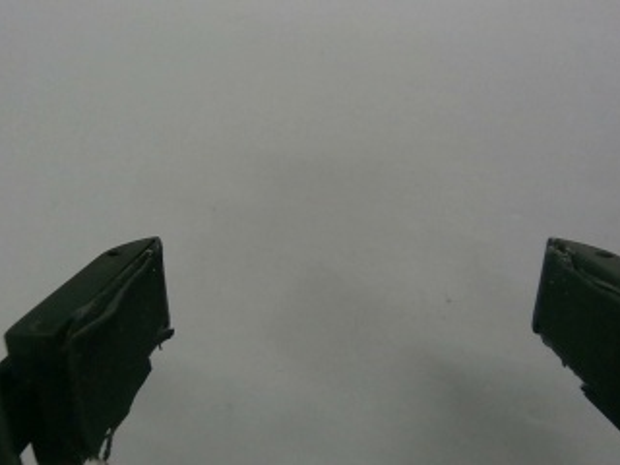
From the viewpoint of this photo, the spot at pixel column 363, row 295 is 0.14 m away.
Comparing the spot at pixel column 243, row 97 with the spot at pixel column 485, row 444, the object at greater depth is the spot at pixel column 243, row 97.
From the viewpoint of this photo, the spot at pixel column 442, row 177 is 0.16 m away.
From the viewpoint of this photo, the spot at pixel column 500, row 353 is 0.13 m away.
